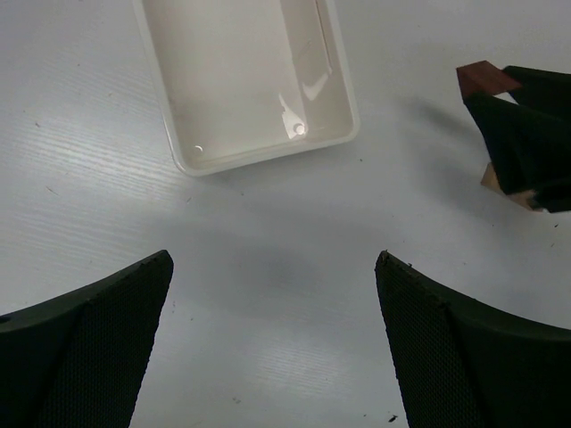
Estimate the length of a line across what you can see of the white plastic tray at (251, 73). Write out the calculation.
Actual size ~ 14.1 cm
Edge pixels: (156, 90), (343, 50)
Size in pixels = sqrt((343 - 156)**2 + (90 - 50)**2) = 191 px
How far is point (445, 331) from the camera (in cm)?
8.3
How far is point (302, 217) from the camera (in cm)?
36.2
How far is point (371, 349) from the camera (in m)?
0.396
